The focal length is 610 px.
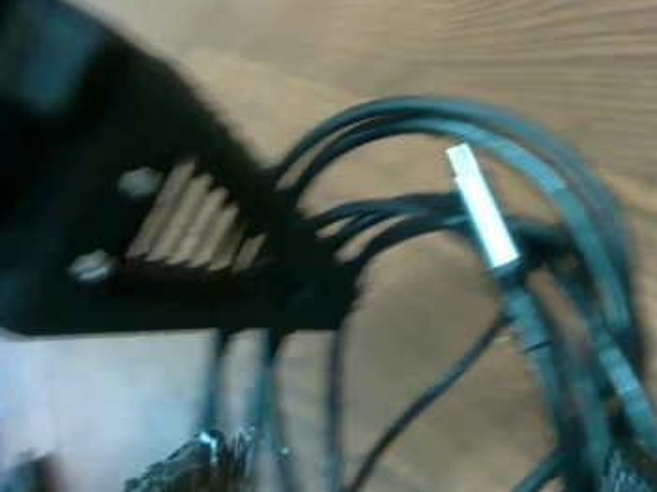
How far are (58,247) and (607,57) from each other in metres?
0.285

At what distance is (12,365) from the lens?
67.4 centimetres

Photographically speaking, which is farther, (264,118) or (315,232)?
(264,118)

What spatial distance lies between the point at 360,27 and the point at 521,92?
228mm

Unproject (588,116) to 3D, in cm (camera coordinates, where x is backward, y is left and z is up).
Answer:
(-29.4, -13.3, 6.6)

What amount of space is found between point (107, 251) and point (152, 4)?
2.508 feet

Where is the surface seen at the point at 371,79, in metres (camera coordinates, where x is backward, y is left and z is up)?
(-0.467, -0.034, 0.128)

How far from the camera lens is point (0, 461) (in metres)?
0.572

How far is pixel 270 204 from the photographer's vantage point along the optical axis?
0.149m

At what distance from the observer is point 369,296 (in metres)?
0.342

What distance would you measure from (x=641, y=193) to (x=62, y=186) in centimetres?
22.5

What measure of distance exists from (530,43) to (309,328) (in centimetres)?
27.3

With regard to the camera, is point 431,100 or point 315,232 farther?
point 431,100

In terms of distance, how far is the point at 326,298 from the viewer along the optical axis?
0.162 metres

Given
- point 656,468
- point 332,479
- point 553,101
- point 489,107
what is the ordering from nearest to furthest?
1. point 656,468
2. point 332,479
3. point 553,101
4. point 489,107

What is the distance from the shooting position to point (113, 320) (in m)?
0.143

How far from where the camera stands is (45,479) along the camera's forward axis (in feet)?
1.599

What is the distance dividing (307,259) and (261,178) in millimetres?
24

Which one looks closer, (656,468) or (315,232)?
(656,468)

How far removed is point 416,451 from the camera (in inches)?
10.57

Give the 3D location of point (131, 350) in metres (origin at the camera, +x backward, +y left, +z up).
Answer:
(-0.509, 0.151, -0.082)

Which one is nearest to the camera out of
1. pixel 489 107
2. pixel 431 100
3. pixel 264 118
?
pixel 489 107

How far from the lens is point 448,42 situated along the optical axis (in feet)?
1.377
